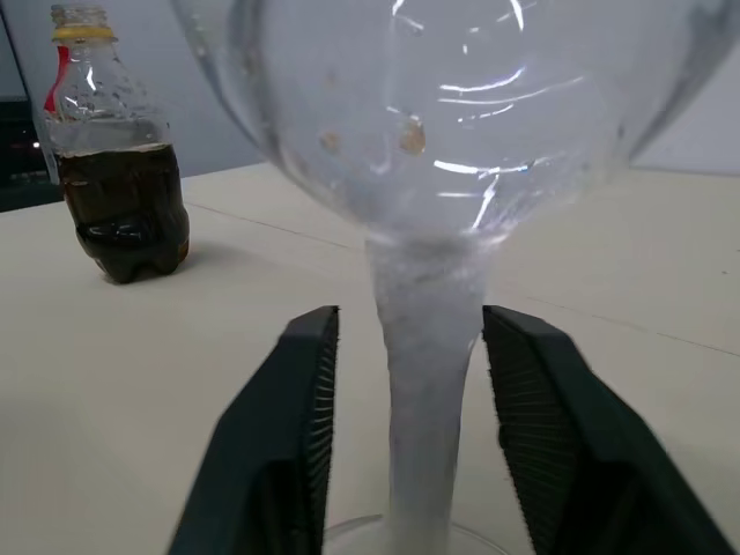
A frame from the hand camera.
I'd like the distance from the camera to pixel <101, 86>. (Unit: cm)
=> 26.2 centimetres.
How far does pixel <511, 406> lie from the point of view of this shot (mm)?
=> 81 millimetres.
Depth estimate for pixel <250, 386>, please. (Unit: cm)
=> 6.7 centimetres.
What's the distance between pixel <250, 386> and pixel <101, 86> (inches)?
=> 10.7 inches.
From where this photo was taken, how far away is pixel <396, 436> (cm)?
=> 9.3 centimetres.
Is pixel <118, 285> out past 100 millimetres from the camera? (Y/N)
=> Y.
